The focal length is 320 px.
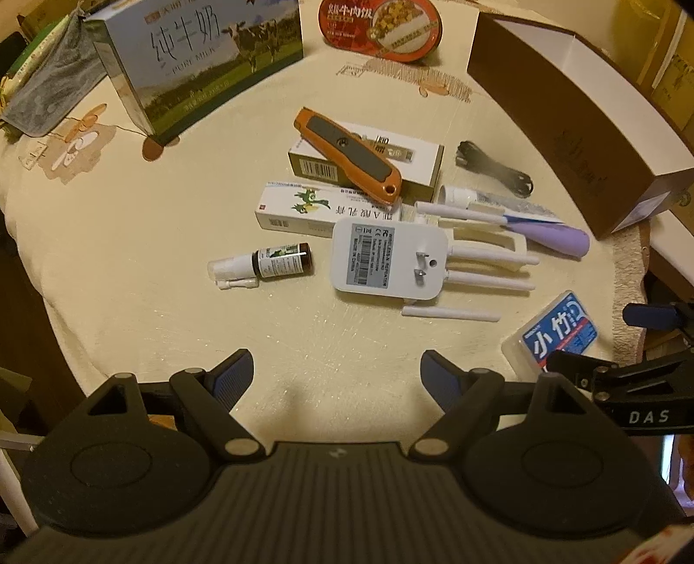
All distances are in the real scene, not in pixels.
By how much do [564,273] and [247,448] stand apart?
333mm

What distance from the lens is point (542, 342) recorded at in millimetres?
216

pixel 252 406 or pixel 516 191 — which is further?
pixel 516 191

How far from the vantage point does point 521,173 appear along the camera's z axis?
0.30m

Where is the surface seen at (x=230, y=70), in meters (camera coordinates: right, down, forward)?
(-0.147, -0.284, 0.365)

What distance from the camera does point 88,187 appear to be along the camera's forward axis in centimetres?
34.8

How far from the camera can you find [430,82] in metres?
0.41

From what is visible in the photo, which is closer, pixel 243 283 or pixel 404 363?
pixel 404 363

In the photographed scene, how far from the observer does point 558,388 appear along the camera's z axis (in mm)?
76

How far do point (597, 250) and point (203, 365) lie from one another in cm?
42.5

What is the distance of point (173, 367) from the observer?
24.7cm

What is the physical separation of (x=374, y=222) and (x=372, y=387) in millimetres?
125

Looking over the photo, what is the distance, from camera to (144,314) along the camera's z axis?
268 millimetres

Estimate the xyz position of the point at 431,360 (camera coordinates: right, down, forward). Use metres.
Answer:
(0.039, 0.035, 0.127)

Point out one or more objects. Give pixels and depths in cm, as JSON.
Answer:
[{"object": "green-print carton", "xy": [304, 208], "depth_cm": 27.8}, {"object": "small box", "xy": [416, 162], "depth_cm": 28.5}, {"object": "brown spray bottle", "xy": [277, 261], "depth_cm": 26.3}, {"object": "red food bowl", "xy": [382, 27], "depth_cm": 40.2}, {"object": "milk carton", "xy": [195, 65], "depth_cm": 31.8}, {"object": "blue floss-pick case", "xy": [557, 332], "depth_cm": 21.8}]

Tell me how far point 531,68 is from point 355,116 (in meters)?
0.24

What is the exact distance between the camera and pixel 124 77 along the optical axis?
263 millimetres

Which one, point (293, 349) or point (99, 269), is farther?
point (99, 269)
